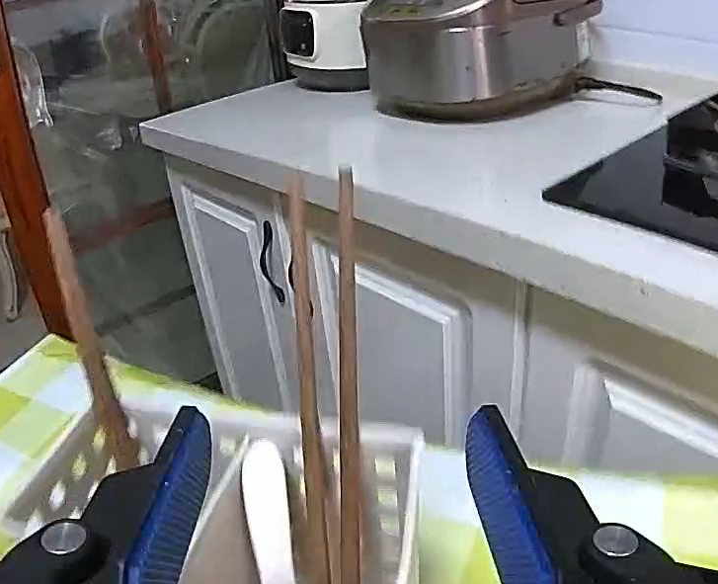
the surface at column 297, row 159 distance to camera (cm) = 70.4
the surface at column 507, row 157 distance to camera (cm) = 63.5
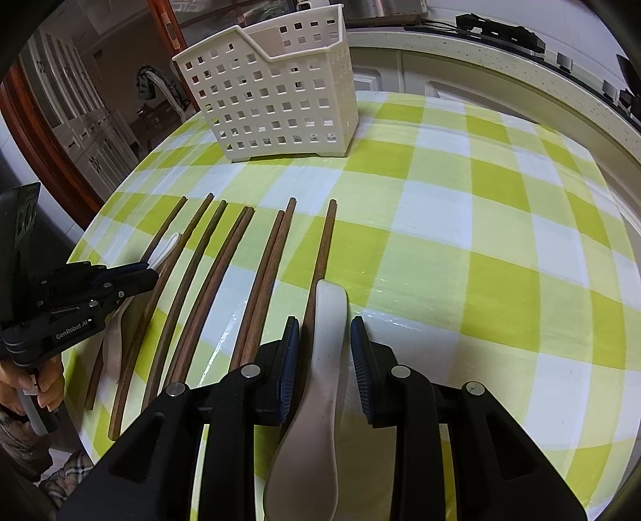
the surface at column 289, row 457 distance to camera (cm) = 8.5
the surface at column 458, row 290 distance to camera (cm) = 13.0
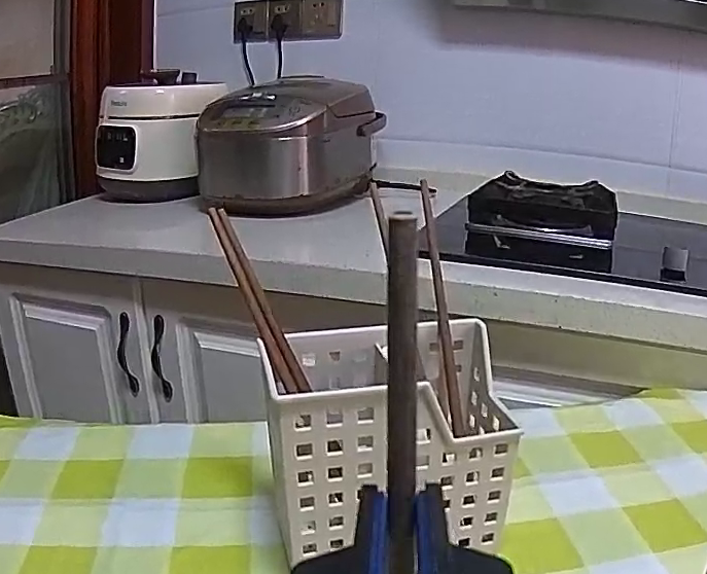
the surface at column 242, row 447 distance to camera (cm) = 53.6
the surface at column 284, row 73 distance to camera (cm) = 132.6
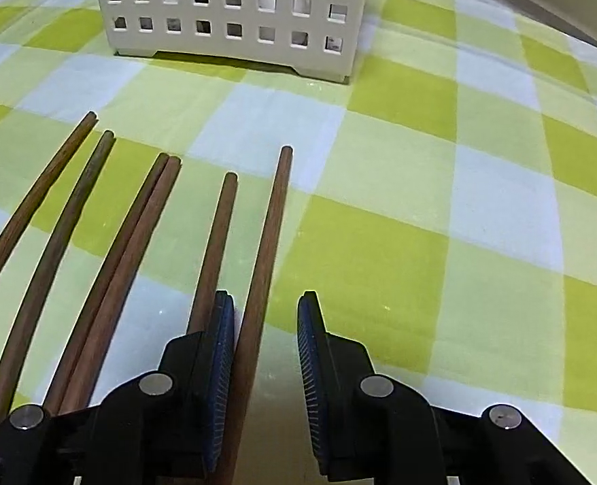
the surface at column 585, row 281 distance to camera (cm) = 15.1
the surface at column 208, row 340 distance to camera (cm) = 9.3
